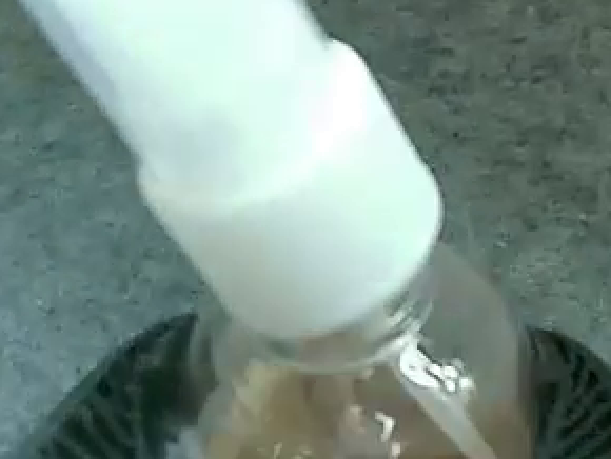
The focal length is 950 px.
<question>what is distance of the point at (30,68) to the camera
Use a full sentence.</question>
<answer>Along the camera's viewing axis, the point at (30,68) is 10.9 in out.</answer>
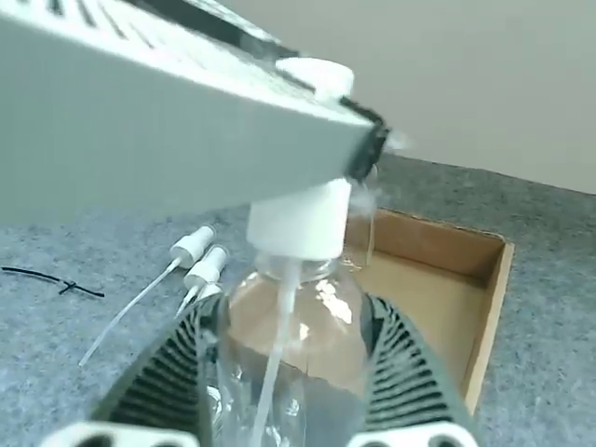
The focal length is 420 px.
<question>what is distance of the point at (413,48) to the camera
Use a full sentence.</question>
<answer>Along the camera's viewing axis, the point at (413,48) is 16.2 in out.</answer>
